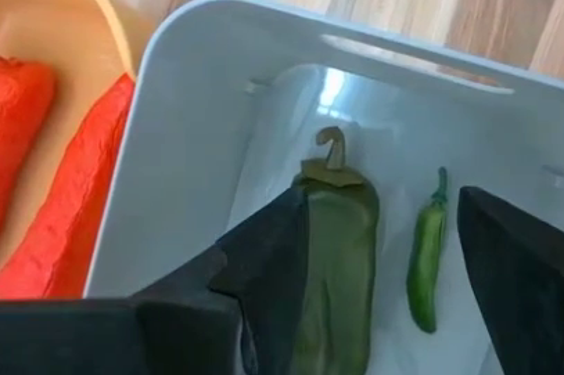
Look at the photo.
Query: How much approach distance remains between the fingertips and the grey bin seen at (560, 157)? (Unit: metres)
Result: The grey bin seen at (560, 157): 0.049 metres.
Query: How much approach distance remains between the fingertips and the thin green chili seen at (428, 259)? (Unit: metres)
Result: The thin green chili seen at (428, 259): 0.057 metres.
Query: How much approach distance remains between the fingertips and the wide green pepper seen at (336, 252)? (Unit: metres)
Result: The wide green pepper seen at (336, 252): 0.045 metres.
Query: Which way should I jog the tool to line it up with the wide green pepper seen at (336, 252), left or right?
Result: Going by the photo, left.
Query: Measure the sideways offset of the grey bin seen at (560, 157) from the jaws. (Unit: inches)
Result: Just about 2.6 inches to the right.
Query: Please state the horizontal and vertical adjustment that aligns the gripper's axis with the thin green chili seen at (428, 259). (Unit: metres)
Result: Aligning the claw with the thin green chili seen at (428, 259) in gripper coordinates takes 0.025 metres to the right and 0.056 metres down.
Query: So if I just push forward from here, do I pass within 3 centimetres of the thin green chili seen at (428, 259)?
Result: nope
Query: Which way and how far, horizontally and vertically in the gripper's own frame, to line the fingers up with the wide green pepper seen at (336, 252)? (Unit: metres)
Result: You'd move 0.013 metres to the left and 0.044 metres down.
